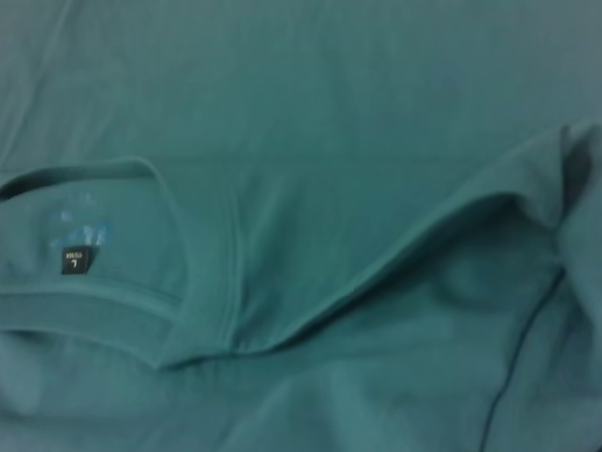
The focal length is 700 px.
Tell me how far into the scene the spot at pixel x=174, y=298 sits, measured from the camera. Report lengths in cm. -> The depth is 30.9 cm.
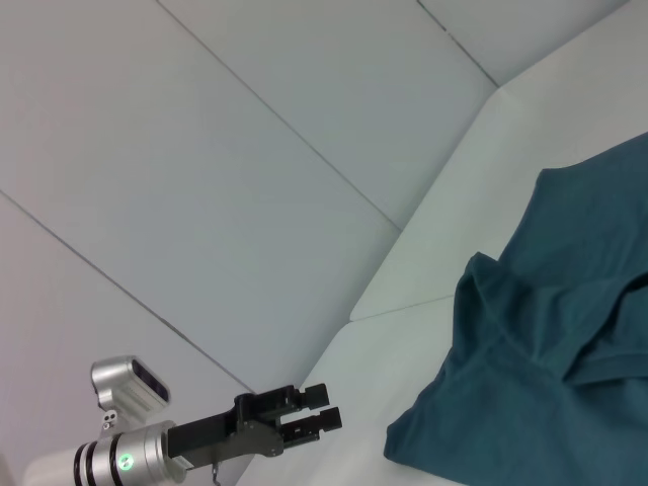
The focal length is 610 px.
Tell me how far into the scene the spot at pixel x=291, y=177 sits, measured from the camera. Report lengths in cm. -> The depth is 101.4 cm.
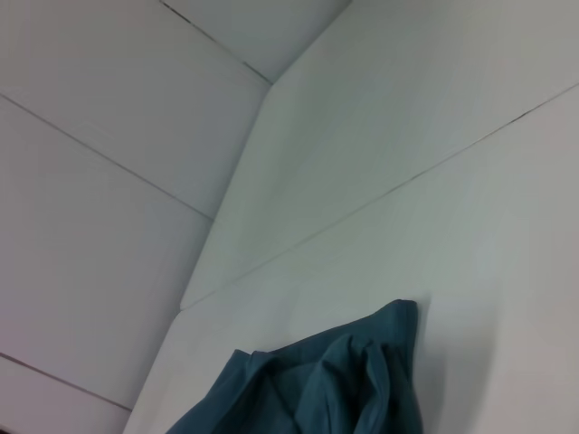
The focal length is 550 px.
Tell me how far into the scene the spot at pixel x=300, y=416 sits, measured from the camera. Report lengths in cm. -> The depth is 40.5 cm.
